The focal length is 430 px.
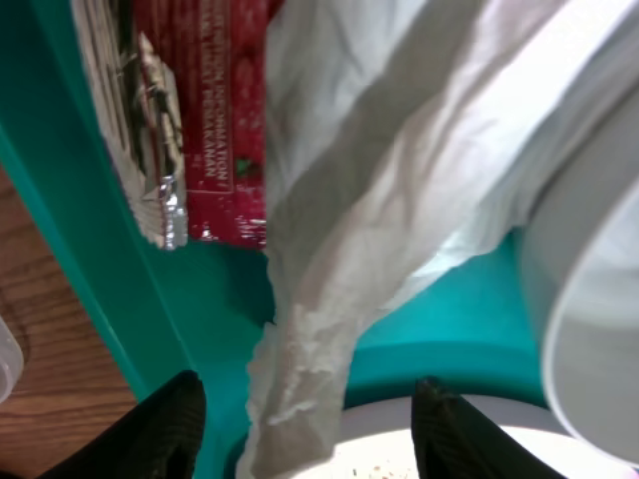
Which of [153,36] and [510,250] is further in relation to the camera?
[510,250]

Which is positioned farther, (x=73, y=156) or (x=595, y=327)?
(x=595, y=327)

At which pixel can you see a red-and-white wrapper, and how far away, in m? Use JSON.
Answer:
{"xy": [221, 133], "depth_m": 0.082}

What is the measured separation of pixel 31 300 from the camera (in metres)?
0.144

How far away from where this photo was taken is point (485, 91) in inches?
2.92

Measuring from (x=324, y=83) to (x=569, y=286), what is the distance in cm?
6.7

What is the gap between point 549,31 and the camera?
0.232 feet

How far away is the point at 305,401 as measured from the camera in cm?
8.8

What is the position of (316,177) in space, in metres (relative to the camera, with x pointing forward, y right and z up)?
(0.109, -0.001, 0.016)

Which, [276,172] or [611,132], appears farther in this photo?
[276,172]

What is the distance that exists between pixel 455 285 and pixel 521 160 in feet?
0.190

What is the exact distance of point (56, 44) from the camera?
0.098m

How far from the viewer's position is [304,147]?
10.7 cm

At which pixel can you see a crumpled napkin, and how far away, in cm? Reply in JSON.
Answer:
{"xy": [309, 359], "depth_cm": 8.7}

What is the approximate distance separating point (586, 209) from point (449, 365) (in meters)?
0.097

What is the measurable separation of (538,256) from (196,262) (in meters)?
0.094

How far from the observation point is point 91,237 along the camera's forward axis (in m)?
0.118

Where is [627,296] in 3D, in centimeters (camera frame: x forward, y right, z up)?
(13.7, 9.7, -1.8)

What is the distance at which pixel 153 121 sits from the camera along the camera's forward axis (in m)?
0.078
